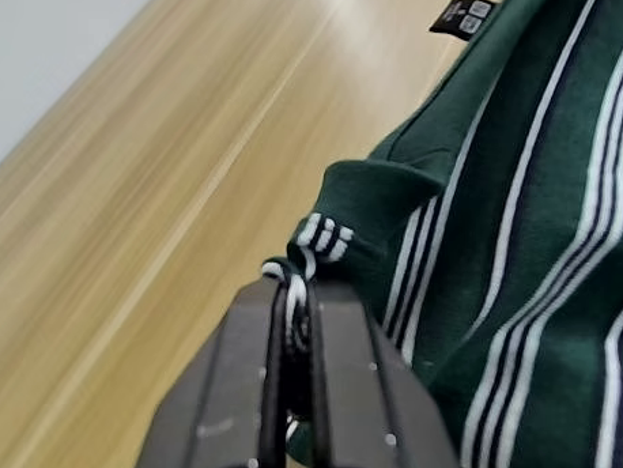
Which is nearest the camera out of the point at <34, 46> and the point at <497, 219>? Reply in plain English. Going with the point at <497, 219>.
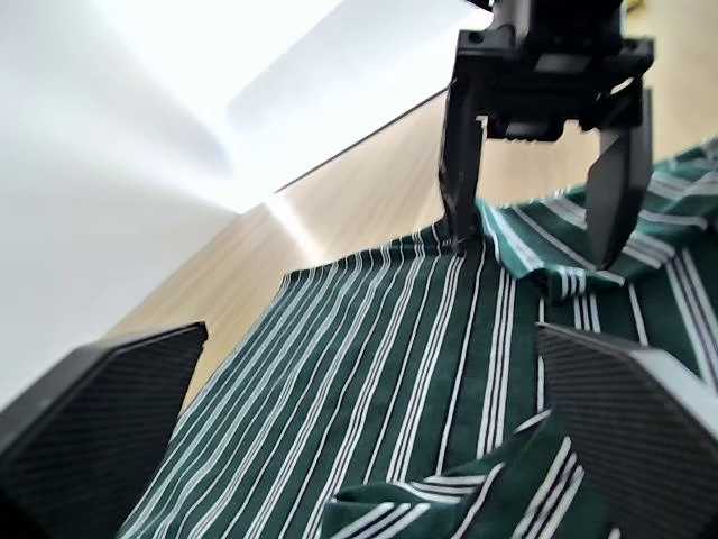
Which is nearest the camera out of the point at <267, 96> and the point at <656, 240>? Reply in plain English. Going with the point at <656, 240>.
